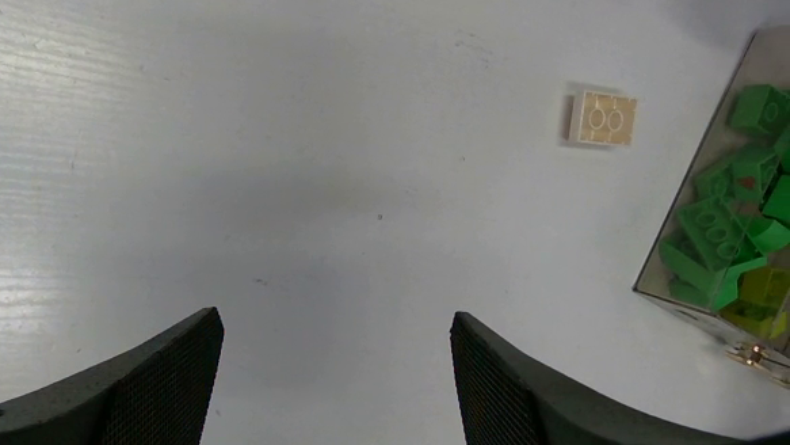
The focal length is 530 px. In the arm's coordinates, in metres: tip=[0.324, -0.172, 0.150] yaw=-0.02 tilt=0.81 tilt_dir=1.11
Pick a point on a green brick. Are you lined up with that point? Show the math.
Green brick: pixel (760, 113)
Going straight down, the gripper lands at: (236, 246)
Error right in the picture: about 0.366 m
Error up in the picture: about 0.081 m
Picture right, in the arm's axes = (cos(yaw), sin(yaw)) = (cos(-0.02), sin(-0.02)) = (1.000, -0.020)
Picture up, in the arm's axes = (-sin(yaw), cos(yaw)) = (0.020, 1.000)
Move = error right * picture right + error up * picture up = 0.366 * (1.000, -0.020) + 0.081 * (0.020, 1.000) = (0.368, 0.074) m
Target = tip + move = (0.324, -0.172) + (0.368, 0.074) = (0.692, -0.098) m
Distance to move = sqrt(0.368^2 + 0.074^2) = 0.375 m
Lined up (within 0.02 m)? 0.375 >= 0.02, so no
